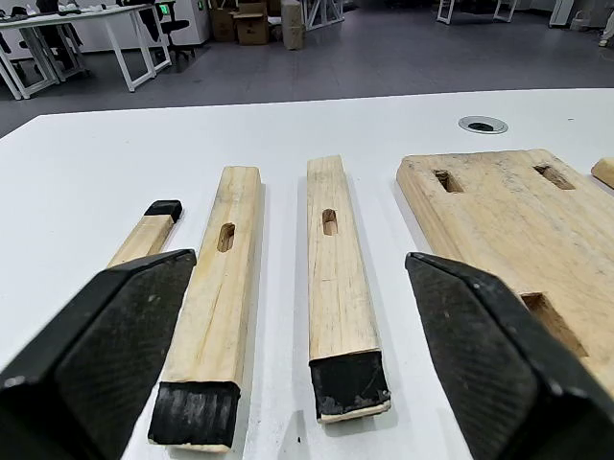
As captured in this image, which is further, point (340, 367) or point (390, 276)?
point (390, 276)

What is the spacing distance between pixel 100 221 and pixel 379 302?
25.4 centimetres

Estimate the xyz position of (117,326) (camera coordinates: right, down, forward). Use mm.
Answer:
(-40, 17, 61)

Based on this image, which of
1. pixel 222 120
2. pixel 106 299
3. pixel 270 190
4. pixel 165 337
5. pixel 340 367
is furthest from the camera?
pixel 222 120

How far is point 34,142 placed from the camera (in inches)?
15.86

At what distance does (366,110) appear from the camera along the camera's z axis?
439 millimetres

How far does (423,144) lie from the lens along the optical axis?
0.35 meters

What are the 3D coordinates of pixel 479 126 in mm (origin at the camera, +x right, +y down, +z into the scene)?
(225, -157, 383)

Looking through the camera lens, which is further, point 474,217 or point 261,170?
point 261,170

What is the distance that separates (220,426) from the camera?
0.406 ft

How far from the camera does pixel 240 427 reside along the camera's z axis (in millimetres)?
141

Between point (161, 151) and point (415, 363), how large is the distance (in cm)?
36.6

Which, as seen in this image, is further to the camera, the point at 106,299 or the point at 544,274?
the point at 544,274

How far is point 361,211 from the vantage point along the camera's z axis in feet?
0.86

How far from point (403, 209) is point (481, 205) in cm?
6.1

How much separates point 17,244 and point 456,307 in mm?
336

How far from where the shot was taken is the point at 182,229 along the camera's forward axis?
0.25 metres

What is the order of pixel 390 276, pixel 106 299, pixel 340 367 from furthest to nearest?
pixel 390 276 > pixel 340 367 > pixel 106 299

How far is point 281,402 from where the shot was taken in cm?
14.8

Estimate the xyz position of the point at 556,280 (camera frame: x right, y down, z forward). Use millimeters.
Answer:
(140, 20, 164)

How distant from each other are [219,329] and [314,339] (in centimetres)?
5.0

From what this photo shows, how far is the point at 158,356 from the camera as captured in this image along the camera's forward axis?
0.08 meters

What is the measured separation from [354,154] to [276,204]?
4.98 inches
